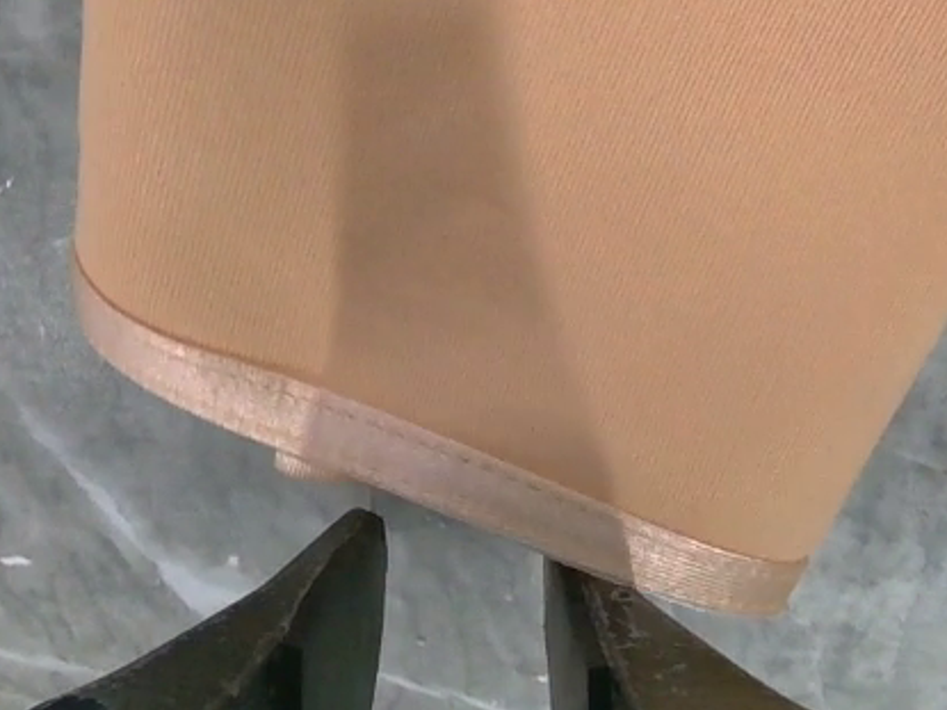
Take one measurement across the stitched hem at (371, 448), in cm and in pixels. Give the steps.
Real size: about 8.7 cm
Edge pixels: (86, 334), (779, 611)
Size in the image = sqrt((779 - 86)^2 + (611 - 334)^2) = 746 px
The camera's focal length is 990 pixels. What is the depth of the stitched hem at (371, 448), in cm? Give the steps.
Distance from the camera = focal length * real size / size in the image = 990 * 8.7 / 746 = 11.5 cm
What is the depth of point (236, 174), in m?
0.097
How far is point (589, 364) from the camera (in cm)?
10.4
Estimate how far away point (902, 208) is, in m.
0.098
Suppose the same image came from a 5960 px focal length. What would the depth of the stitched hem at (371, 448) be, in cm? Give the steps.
Distance from the camera = focal length * real size / size in the image = 5960 * 8.7 / 746 = 69.5 cm
